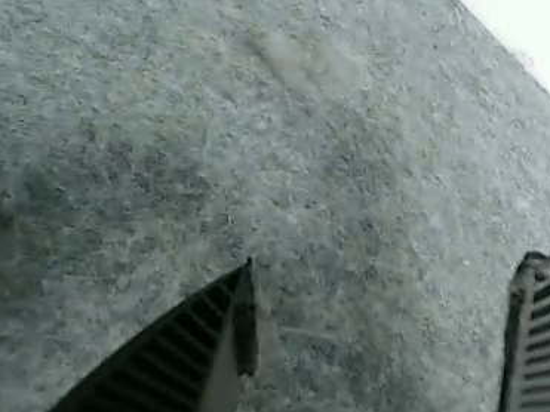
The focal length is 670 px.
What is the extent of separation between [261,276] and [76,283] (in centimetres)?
6.1

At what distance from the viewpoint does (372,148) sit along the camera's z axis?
0.287 metres

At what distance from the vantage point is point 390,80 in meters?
0.320

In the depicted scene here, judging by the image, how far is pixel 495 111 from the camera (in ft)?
1.192

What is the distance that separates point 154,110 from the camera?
229 mm

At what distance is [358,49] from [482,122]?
0.083 meters

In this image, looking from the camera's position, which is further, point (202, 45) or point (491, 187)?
point (491, 187)

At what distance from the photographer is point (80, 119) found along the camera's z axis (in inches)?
8.28

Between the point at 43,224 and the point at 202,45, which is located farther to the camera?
the point at 202,45

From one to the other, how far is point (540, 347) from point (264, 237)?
5.33 inches

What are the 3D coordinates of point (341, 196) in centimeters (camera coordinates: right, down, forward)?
(2.6, -0.4, 26.0)

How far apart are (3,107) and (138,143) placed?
4.1 cm

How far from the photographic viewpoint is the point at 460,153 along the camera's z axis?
1.060ft

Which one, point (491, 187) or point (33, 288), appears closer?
point (33, 288)

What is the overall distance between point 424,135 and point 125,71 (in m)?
0.149

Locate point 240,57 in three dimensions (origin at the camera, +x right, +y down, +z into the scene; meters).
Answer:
(-0.014, -0.060, 0.268)

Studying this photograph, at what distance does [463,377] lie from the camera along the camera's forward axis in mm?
250

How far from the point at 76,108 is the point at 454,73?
22.1 centimetres

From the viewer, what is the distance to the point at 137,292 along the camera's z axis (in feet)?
0.631

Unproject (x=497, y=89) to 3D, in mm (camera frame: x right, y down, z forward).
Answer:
(127, -66, 378)

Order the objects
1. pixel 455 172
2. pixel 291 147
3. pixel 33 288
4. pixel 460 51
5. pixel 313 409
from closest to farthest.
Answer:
pixel 33 288
pixel 313 409
pixel 291 147
pixel 455 172
pixel 460 51

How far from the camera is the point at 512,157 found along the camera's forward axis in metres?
0.350

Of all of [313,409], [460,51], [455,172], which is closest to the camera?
[313,409]
